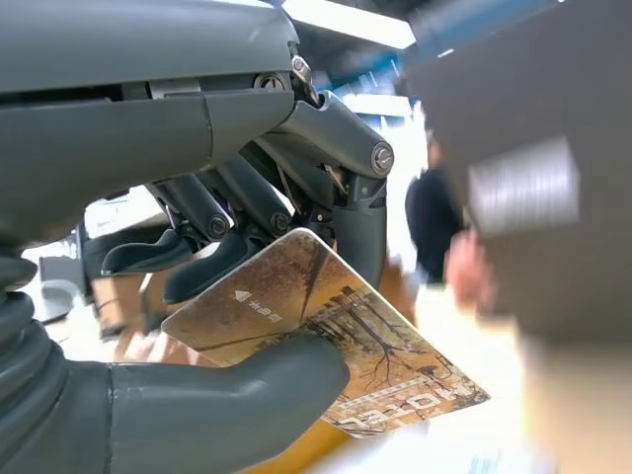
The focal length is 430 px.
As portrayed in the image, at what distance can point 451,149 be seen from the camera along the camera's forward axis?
0.865ft

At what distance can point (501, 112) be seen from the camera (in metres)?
0.24

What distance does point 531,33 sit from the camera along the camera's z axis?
213mm

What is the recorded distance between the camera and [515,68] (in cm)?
22.4

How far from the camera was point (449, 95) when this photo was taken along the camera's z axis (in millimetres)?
250
